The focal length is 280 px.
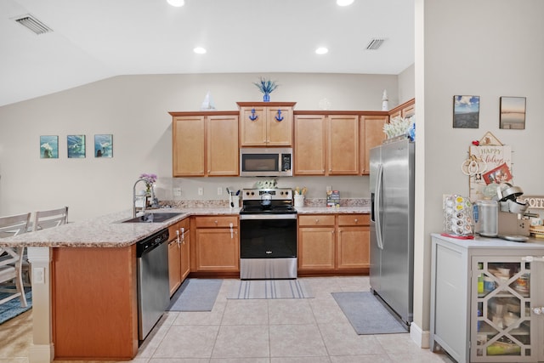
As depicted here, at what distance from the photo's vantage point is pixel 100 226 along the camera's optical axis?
2.52m

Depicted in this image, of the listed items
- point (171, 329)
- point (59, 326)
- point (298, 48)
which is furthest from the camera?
point (298, 48)

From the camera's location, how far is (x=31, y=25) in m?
2.96

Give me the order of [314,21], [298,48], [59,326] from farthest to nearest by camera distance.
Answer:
[298,48] > [314,21] > [59,326]

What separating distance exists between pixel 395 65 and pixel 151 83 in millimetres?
3725

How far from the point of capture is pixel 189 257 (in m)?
3.64

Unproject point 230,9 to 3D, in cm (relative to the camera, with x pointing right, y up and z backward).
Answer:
(-41, 172, -278)

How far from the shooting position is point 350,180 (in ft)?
14.4

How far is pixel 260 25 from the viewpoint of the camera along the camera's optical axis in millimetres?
3049

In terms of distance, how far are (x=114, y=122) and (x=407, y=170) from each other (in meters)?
4.24

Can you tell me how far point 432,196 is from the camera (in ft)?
7.11

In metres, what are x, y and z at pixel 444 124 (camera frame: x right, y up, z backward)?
(1.35, 0.44, -2.17)

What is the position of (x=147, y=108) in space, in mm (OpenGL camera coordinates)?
(-1957, 1149, -4363)

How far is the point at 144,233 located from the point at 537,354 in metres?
2.91

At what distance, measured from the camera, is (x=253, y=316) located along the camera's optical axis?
2693 mm

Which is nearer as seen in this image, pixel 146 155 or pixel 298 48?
pixel 298 48

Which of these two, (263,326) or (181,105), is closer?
(263,326)

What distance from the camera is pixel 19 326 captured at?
8.20ft

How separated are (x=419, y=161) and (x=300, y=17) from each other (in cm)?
191

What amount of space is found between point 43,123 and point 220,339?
14.4 feet

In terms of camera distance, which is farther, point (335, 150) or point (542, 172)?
point (335, 150)

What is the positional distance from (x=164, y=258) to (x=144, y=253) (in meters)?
0.45

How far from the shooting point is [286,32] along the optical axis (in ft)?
10.5
